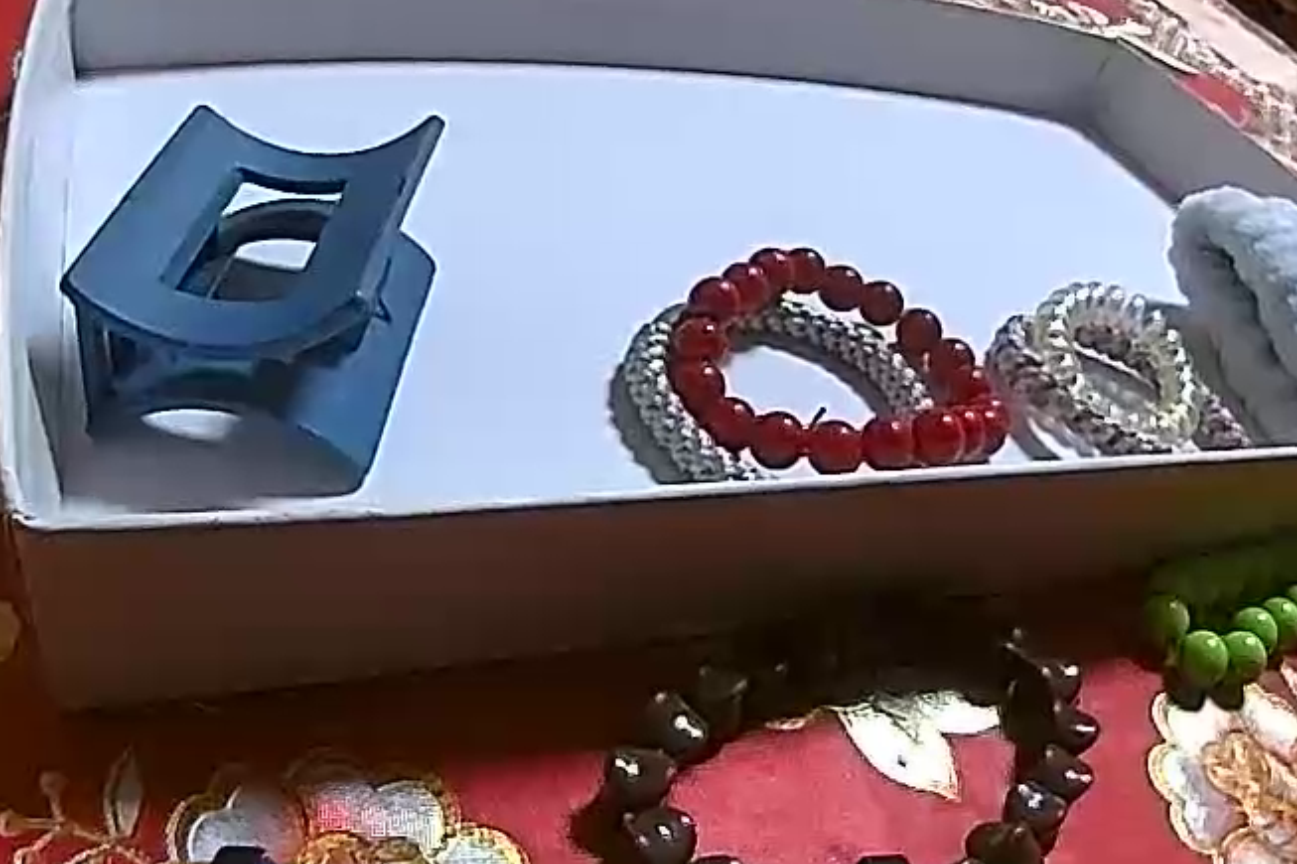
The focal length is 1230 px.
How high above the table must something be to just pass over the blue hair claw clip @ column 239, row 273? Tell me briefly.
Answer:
Its top is 3.2 centimeters up.
